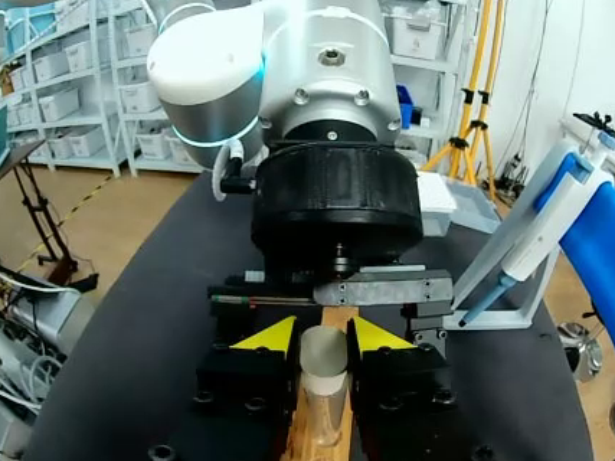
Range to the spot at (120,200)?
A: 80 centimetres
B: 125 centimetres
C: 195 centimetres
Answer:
C
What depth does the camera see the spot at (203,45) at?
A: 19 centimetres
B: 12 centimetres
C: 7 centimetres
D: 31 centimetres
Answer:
A
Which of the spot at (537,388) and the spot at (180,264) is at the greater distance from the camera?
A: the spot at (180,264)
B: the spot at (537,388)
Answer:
A
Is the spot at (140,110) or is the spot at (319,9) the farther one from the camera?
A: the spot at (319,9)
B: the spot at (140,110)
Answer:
B
